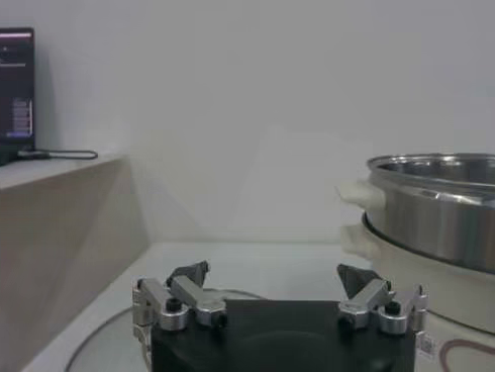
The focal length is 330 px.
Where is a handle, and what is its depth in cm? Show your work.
Location: (359, 193)
Endpoints: (338, 195), (384, 195)
Size in pixels = 384 - 338 = 46 px
Real size ≈ 4.8 cm
Depth = focal length · real size / size in pixels = 330 · 4.8 / 46 = 34.4 cm
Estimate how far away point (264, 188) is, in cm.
73.2
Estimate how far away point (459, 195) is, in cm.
28.2
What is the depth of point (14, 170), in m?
0.481
